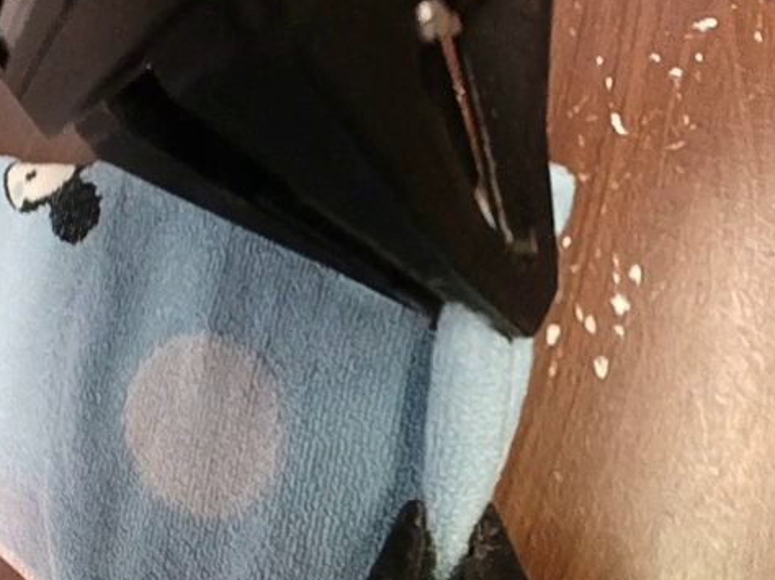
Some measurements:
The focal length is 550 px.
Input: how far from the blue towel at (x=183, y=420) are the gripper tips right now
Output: Roughly 7.2 cm.
